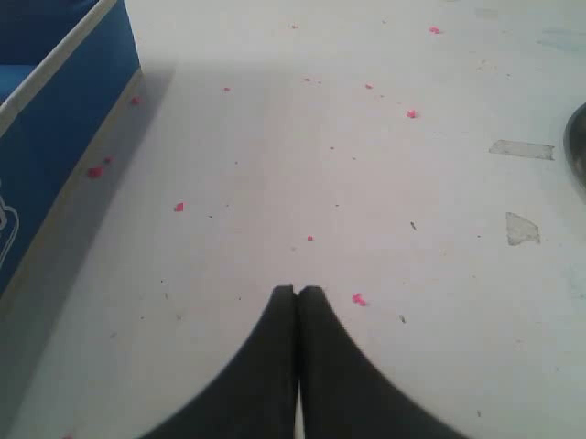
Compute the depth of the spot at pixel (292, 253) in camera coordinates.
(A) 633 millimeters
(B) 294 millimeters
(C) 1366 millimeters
(B) 294 millimeters
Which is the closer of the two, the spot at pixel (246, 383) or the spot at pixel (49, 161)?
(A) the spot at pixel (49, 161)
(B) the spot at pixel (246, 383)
(B) the spot at pixel (246, 383)
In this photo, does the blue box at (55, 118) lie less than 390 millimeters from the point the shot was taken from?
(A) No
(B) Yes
(B) Yes
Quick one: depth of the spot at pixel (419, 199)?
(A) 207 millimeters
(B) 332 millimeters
(B) 332 millimeters
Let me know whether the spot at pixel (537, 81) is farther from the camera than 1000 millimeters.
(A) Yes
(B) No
(B) No
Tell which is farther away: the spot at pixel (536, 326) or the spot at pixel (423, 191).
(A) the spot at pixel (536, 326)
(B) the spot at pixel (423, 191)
(B) the spot at pixel (423, 191)
